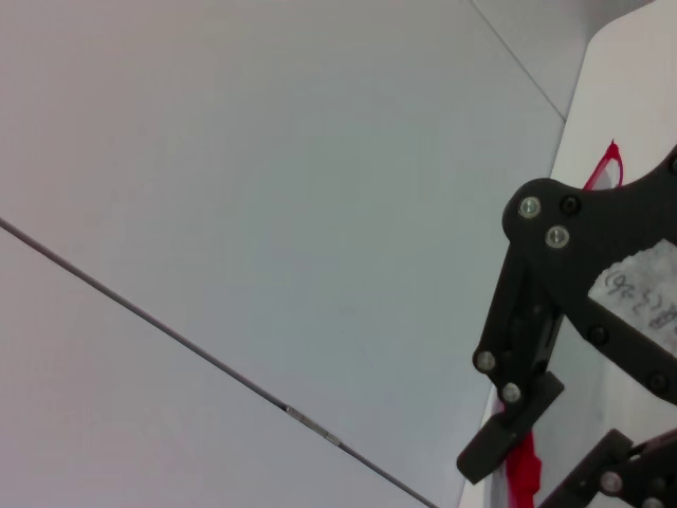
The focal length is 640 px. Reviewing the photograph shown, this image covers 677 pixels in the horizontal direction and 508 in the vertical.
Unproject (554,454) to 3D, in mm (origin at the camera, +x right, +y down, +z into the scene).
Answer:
(144, 127, 419)

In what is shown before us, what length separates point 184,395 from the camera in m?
0.341

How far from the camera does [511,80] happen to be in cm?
54.8

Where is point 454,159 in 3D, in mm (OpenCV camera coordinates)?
(93, -74, 491)

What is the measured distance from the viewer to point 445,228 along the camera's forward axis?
0.476m

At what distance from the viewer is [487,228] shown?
19.85 inches

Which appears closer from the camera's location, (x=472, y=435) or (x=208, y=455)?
(x=208, y=455)

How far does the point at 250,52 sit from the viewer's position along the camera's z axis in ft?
1.278

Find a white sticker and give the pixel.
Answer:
[642, 294]

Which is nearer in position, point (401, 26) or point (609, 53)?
point (401, 26)

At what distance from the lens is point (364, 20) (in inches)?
17.75

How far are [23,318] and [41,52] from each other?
12.9 cm

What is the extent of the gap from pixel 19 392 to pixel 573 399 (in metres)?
0.333

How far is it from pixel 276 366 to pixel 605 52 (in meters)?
0.455

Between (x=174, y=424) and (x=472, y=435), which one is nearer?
(x=174, y=424)

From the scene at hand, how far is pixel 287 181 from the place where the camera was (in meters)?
0.395

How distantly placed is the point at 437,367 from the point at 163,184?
229 mm

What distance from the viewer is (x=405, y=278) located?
0.446 metres
